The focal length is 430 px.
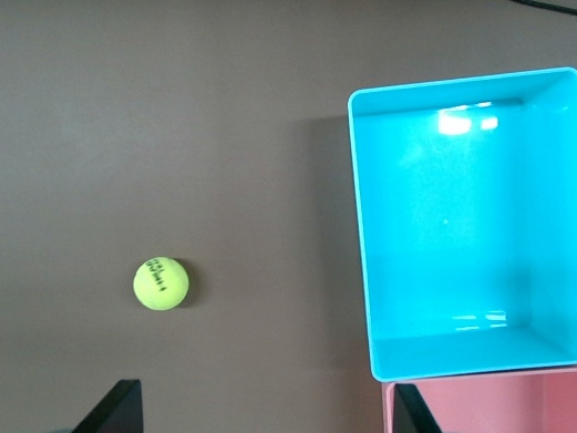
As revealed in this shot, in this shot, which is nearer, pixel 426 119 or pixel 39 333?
pixel 426 119

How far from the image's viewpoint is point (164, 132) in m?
0.562

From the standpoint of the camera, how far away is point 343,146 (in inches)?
21.75

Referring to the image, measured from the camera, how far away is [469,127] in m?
0.544

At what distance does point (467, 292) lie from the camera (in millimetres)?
556

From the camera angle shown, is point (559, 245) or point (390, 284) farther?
point (390, 284)

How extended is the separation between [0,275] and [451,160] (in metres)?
0.620

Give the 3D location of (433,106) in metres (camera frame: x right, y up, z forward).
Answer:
(0.181, 0.136, 0.535)

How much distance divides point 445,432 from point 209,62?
584mm

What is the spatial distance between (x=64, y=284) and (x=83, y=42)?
0.317m

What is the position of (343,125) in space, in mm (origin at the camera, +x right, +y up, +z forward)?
(71, 115, 551)

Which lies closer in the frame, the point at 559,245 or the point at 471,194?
the point at 559,245

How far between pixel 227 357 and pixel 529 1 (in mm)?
597

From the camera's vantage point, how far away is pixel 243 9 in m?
0.549

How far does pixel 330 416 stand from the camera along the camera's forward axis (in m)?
0.574

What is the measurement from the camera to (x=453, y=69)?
0.540 metres

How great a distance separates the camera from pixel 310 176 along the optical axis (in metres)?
0.557
